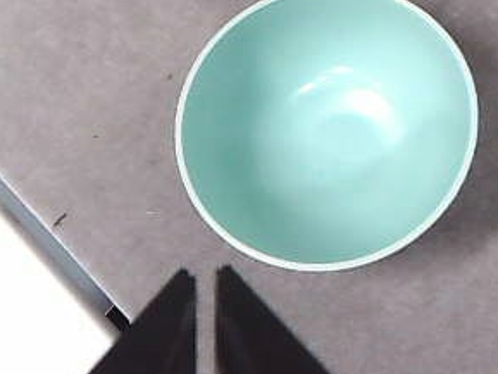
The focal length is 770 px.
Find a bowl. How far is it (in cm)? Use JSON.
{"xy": [328, 111], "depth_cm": 36.5}
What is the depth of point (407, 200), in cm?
32.3
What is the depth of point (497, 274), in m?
0.318
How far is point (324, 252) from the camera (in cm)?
31.4
